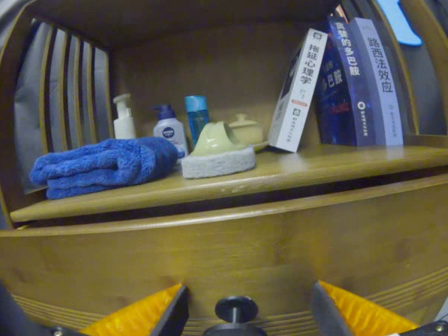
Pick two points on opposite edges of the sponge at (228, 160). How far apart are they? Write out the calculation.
Physical span ≈ 7.1 cm
Opposite edges: (181, 168), (255, 157)
Span in the image = sqrt((255 - 181)^2 + (168 - 157)^2) = 75 px
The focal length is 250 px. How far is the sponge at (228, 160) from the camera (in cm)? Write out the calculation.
Depth = focal length * physical span / span in the image = 250 * 7.1 / 75 = 23.7 cm
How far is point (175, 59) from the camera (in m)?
0.467
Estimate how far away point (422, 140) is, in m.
0.268
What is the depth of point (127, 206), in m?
0.189
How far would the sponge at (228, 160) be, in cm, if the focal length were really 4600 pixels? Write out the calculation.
Depth = focal length * physical span / span in the image = 4600 * 7.1 / 75 = 435.5 cm
